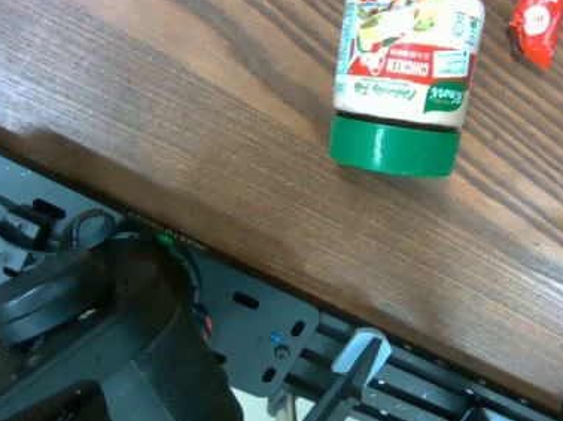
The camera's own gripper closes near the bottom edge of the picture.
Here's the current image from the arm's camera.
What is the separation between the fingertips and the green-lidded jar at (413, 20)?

171 millimetres

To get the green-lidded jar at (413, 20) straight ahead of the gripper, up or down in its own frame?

up

